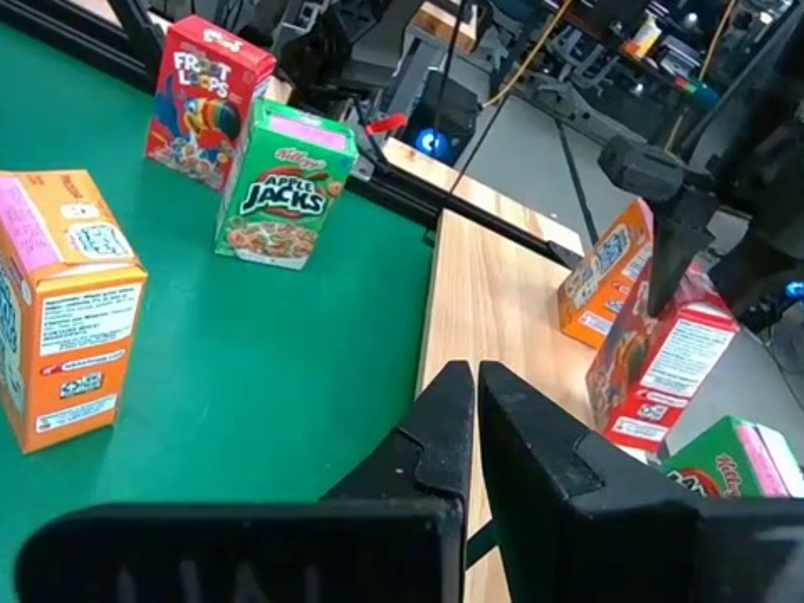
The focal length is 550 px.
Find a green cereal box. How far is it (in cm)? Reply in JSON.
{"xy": [296, 148], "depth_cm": 37.9}
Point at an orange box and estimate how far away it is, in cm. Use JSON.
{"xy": [61, 274], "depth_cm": 20.9}
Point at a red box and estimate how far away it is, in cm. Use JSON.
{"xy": [214, 76], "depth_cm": 42.6}
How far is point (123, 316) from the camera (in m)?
0.240
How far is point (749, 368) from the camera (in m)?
2.714
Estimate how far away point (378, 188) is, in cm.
59.9
